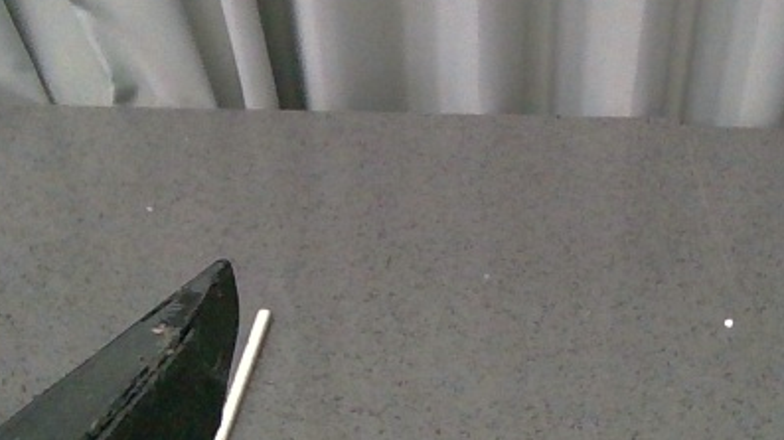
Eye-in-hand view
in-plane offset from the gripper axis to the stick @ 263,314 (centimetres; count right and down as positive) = (-14, 28)
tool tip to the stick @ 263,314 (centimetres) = 42
